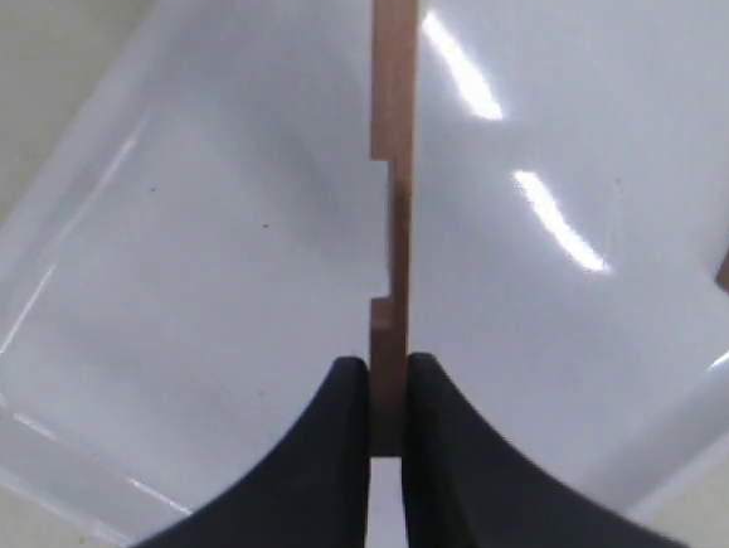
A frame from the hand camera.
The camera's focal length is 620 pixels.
Operator: What distance is the white tray at (212, 232) from the camera at, in centimetres? If something is missing from the image, reply "skip".
Robot: 16.4 cm
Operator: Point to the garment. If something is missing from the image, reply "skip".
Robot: skip
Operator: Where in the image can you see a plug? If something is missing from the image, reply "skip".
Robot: skip
